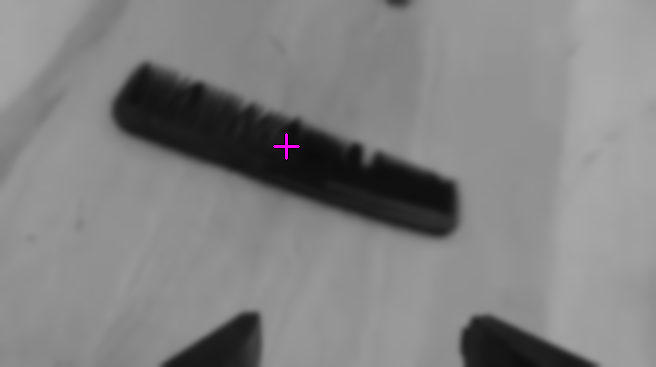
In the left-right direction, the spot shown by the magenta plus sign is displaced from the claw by 2.1 centimetres left.
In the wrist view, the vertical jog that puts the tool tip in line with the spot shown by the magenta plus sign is 2.8 centimetres up.
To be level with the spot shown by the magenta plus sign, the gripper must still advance 8.4 centimetres.
